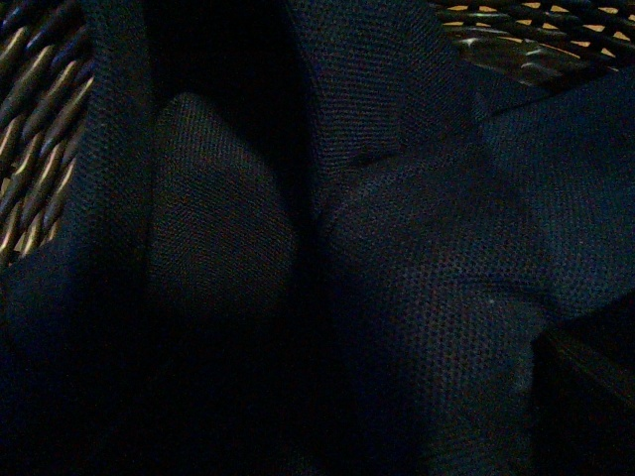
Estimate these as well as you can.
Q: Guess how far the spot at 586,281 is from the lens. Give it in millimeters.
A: I'd say 72 mm.
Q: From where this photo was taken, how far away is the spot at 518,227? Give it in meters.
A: 0.069 m from the camera.
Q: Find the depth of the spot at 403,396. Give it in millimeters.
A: 62 mm or so.
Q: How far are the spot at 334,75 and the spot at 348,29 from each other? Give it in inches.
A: Around 0.3 in.
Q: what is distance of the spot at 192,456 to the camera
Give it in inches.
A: The depth is 3.2 in.
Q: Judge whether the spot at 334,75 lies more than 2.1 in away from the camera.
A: yes
